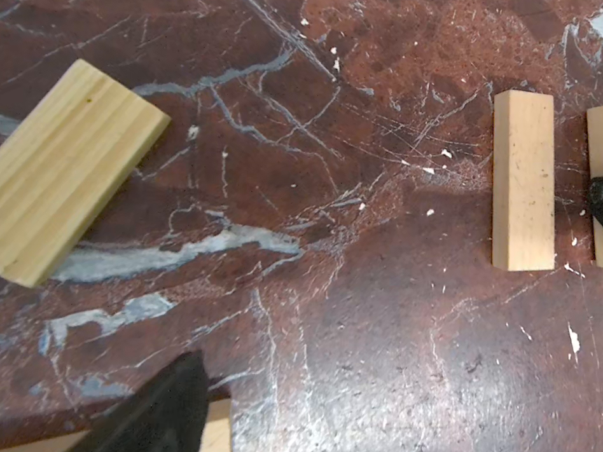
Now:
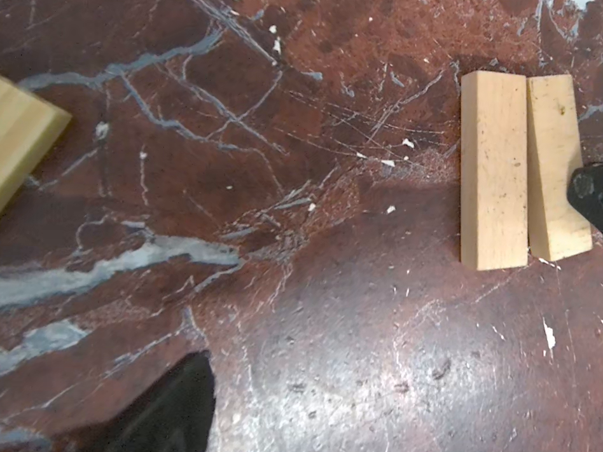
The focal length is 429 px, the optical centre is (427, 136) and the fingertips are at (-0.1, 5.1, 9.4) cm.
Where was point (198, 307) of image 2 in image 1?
[264, 289]
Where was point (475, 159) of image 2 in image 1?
[507, 169]
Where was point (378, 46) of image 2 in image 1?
[422, 66]
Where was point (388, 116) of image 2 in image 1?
[430, 128]
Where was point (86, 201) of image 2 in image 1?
[178, 192]
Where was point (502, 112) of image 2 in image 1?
[531, 127]
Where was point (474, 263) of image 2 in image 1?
[505, 264]
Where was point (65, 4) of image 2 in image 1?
[170, 27]
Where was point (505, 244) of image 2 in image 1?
[534, 248]
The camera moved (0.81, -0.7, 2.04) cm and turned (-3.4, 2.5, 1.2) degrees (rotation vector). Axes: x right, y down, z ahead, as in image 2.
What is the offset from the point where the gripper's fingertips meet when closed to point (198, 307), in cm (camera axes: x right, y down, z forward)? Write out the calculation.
Same point in image 1: (264, 289)
Lens distortion: small
Corrected for the turn = (264, 289) rotated by (3.4, -2.5, -1.2) degrees = (249, 267)
Shift in x = 249 - 198 = 51 px
Pixels from centre = 249 - 427 = -178 px
Depth = (focal length · move right - pixels from centre · move ahead) / shift = (429 · 0.81 - (-178) · 2.04) / 51 = (347.49 - (-363.12)) / 51 = 710.61 / 51 = 13.9 cm
Right of the camera ≈ -7.4 cm
Down from the camera ≈ 5.2 cm
Offset = (right, down, depth) - fingertips = (-7.4, 5.2, 13.9) - (-0.1, 5.1, 9.4) = (-7.3, 0.1, 4.5) cm
Would the fingertips close on that exact spot? no
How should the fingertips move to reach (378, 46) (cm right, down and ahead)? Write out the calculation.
Same point in image 1: (422, 66)
Lens distortion: small
Corrected for the turn = (422, 66) rotated by (3.4, -2.5, -1.2) degrees = (401, 40)
Shift in x = 401 - 378 = 23 px
Pixels from centre = 401 - 427 = -26 px
Depth = (focal length · move right - pixels from centre · move ahead) / shift = (429 · 0.81 - (-26) · 2.04) / 23 = (347.49 - (-53.04)) / 23 = 400.53 / 23 = 17.4 cm
Right of the camera ≈ -2.0 cm
Down from the camera ≈ -3.4 cm
Offset = (right, down, depth) - fingertips = (-2.0, -3.4, 17.4) - (-0.1, 5.1, 9.4) = (-1.9, -8.5, 8.0) cm
Would the fingertips close on that exact spot? no
